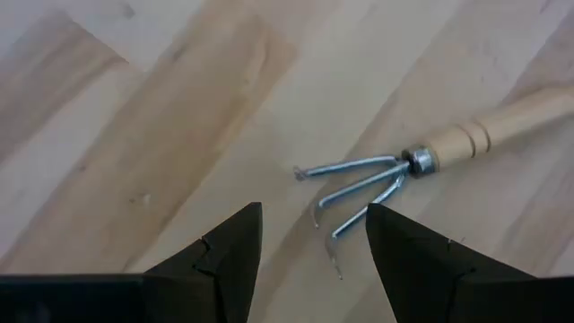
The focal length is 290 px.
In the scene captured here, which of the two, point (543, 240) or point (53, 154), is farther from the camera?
point (543, 240)

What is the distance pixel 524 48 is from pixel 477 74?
3.7cm

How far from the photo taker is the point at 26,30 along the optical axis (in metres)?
0.13

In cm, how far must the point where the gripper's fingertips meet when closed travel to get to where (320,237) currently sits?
5.1

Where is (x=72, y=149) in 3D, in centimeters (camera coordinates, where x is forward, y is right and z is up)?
(13.4, -10.1, 0.7)

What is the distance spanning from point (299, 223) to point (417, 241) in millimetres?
86

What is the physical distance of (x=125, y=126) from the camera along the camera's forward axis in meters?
0.14

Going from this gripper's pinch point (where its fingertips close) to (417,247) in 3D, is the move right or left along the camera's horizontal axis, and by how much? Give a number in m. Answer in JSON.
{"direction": "right", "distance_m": 0.022}

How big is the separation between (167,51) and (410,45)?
0.13 m

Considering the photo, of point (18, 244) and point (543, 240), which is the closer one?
point (18, 244)

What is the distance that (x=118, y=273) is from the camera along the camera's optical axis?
13.8 cm

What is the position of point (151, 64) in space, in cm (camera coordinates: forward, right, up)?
(13.9, -6.7, 4.8)

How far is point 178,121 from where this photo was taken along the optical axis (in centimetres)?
14.2

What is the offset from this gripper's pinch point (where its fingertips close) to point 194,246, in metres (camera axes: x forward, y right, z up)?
(-0.039, -0.033, -0.001)

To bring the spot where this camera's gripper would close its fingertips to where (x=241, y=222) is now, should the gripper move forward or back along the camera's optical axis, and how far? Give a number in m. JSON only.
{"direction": "back", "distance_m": 0.024}

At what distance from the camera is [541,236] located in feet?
0.59

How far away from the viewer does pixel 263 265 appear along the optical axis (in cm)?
15.1

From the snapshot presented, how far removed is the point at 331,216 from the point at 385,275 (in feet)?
0.22

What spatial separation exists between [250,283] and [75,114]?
0.378 ft

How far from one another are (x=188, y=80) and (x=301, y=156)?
0.07 meters

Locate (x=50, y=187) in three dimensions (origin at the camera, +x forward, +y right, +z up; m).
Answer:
(0.133, -0.110, -0.011)

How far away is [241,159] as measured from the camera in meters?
0.15

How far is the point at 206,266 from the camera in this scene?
0.200 feet

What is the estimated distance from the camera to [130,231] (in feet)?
0.46
